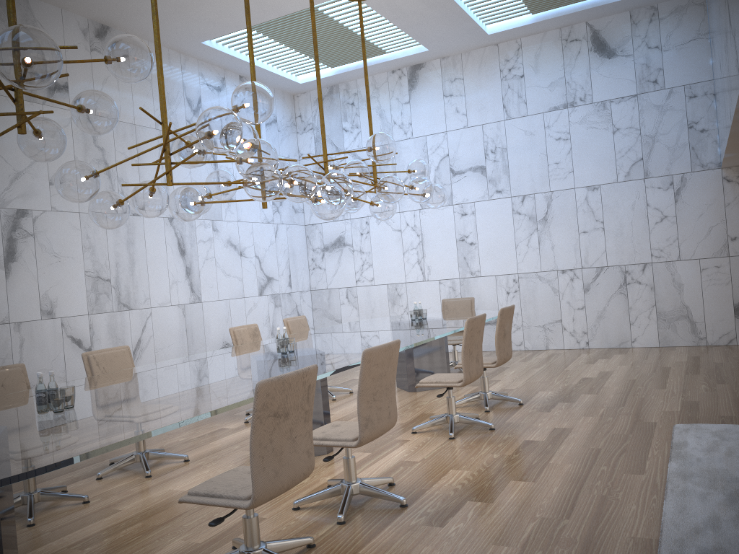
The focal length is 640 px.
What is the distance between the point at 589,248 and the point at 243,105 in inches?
280

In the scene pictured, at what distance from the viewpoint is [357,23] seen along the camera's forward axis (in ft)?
30.5

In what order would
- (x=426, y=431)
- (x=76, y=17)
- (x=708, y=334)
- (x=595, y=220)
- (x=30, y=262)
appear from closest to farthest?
(x=426, y=431)
(x=30, y=262)
(x=76, y=17)
(x=708, y=334)
(x=595, y=220)

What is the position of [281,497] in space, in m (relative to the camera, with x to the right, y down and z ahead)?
(-0.59, 1.46, 4.25)

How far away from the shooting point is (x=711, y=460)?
164 inches

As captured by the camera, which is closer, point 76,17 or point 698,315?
point 76,17

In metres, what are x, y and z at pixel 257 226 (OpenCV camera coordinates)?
(-1.91, -0.85, 10.91)

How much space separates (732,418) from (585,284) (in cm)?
483

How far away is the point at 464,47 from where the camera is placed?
1044cm

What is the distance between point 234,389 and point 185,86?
7215mm

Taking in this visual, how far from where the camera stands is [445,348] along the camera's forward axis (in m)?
7.71

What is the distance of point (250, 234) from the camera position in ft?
35.2

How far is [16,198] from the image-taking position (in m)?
7.09

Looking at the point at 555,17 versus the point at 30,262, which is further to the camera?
the point at 555,17

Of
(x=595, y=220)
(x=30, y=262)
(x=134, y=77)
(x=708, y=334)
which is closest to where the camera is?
(x=134, y=77)

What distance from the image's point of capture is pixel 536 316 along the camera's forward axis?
405 inches

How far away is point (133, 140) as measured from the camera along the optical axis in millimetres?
8647

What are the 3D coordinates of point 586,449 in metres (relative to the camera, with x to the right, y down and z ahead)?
(1.60, 1.27, 4.73)

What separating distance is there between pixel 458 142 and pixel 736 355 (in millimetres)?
5252

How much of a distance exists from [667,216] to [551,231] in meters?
1.68

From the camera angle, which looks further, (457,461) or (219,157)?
(219,157)

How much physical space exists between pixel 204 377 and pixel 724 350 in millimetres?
7368

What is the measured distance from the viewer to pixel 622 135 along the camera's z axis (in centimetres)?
958
